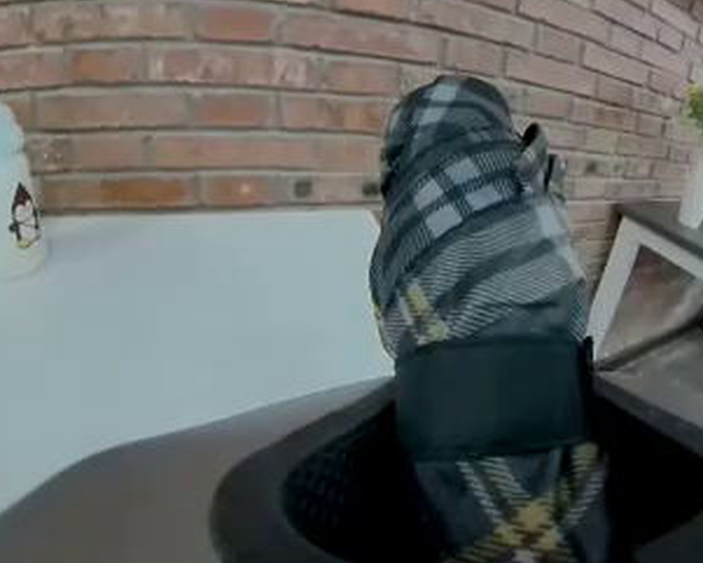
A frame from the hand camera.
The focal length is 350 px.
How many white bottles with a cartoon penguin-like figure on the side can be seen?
There is one, partly cut off at the left edge.
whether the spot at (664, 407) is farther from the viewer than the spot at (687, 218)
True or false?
false
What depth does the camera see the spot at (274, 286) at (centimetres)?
46
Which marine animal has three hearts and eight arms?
The octopus
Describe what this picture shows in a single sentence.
A folded, checked fabric item that looks like an umbrella, wrapped with a dark band, stands in front of a white tabletop and a brick wall, with a dark holder-like piece around its lower end.
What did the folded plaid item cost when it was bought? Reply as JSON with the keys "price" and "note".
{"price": null, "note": "The photo doesn't show what it cost, so I can't tell."}
